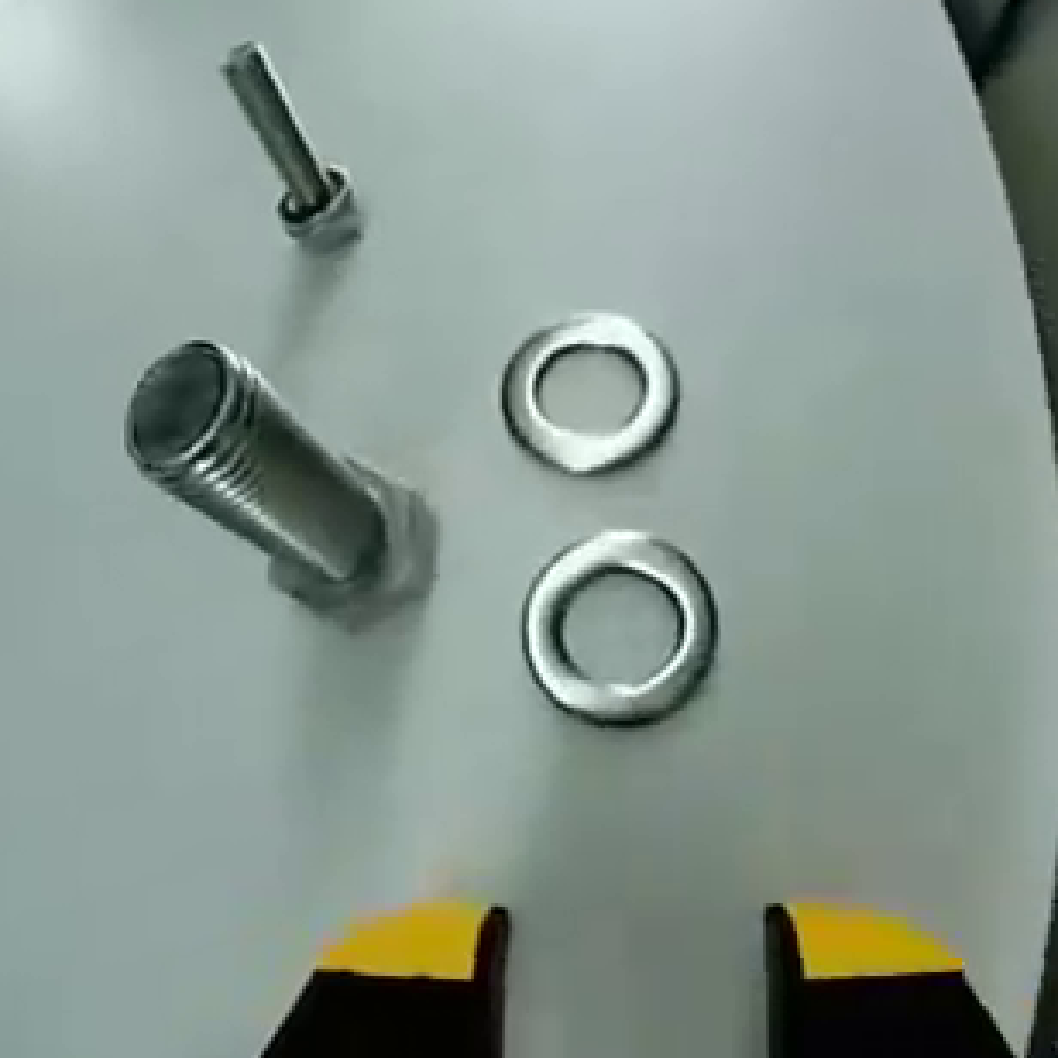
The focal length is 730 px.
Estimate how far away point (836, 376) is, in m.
0.150
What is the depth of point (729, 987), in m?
0.122
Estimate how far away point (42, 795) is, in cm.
13.1
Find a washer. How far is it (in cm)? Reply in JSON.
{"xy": [613, 554], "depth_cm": 14.0}
